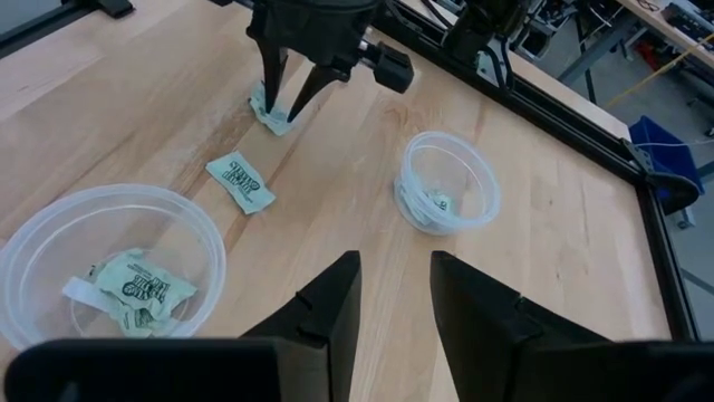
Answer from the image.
Camera-to-spot at pixel (329,306) range, in cm? Answer in JSON.
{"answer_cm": 7.0}
Camera-to-spot at pixel (209,41) range, in cm? Answer in JSON.
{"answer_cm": 38.4}
Camera-to-spot at pixel (169,95) range, in cm? Answer in JSON.
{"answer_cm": 32.9}
Camera-to-spot at pixel (465,128) range, in cm? Answer in JSON.
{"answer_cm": 48.4}
